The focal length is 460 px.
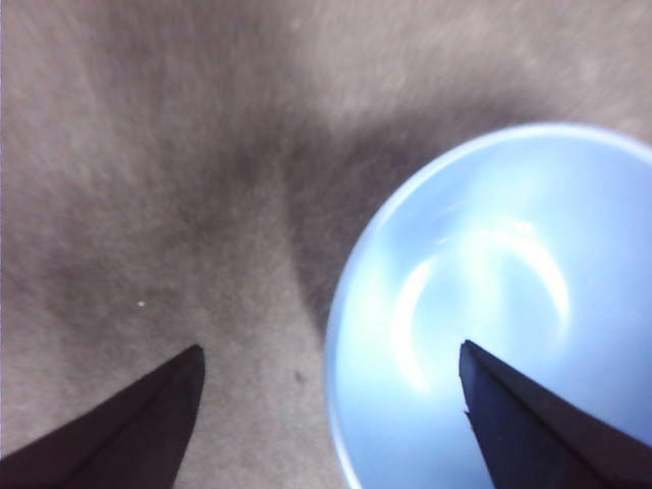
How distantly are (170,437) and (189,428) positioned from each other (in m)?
0.010

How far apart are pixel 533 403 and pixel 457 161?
6.8 cm

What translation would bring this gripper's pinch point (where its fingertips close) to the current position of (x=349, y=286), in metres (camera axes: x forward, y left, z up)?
(0.001, -0.003, 0.018)

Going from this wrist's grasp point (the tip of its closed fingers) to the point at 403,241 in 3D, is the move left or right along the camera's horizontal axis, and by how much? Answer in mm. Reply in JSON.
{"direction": "right", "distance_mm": 23}

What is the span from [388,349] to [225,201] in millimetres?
82

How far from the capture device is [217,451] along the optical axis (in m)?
0.171

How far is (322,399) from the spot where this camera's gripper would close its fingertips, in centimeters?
6.2

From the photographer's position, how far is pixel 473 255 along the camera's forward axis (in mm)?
174

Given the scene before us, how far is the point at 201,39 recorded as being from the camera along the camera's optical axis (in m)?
0.173

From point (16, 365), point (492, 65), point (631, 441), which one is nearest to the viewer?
point (631, 441)

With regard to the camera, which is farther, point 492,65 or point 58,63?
point 492,65

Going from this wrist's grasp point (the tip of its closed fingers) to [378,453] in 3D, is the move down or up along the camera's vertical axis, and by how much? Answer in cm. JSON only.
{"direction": "down", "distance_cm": 3.5}

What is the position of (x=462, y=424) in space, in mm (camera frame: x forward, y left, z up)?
(172, -48, -66)

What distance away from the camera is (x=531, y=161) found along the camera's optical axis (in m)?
0.144

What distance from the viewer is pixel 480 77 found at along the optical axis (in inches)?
7.40

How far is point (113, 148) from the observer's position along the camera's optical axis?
0.168 m

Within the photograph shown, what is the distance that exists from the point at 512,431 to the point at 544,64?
0.520 ft

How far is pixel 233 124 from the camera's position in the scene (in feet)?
0.571

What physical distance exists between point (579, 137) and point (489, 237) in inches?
1.98

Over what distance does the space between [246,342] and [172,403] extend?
0.231ft

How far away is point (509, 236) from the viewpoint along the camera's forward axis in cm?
17.5

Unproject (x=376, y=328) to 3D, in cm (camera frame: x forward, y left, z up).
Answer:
(16.4, -1.5, -3.0)

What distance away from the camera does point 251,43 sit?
17.6 cm

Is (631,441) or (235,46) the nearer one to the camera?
(631,441)

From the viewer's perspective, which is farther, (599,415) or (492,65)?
(492,65)

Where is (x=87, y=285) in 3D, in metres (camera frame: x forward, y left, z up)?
(0.165, 0.088, -0.014)

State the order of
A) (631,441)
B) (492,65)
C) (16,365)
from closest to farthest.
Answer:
(631,441) < (16,365) < (492,65)
